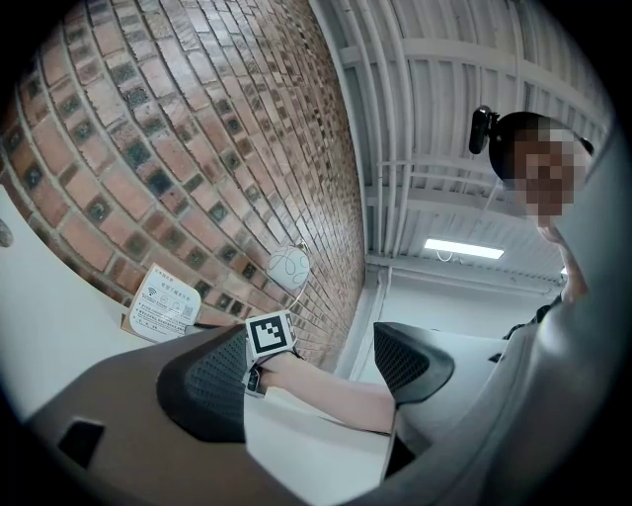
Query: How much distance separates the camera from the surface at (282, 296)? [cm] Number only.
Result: 64
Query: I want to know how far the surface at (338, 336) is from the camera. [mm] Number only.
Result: 1863
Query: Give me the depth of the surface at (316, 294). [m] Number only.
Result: 0.96
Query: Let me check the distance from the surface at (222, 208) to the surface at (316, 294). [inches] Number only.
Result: 31
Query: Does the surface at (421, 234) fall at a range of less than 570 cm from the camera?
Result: Yep
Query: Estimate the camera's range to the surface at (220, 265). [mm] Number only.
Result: 366
